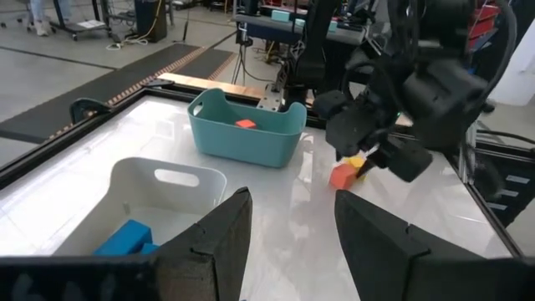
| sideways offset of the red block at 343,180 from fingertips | 0.115 m to the right |
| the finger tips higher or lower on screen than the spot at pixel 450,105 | lower |
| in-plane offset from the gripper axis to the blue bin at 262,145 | 0.024 m to the left, 0.092 m down |
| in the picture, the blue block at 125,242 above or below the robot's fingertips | below |
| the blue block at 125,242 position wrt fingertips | 0.169 m to the left, 0.138 m down, 0.147 m forward |
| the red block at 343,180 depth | 0.468 m |
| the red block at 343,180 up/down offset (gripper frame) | 0.148 m down |
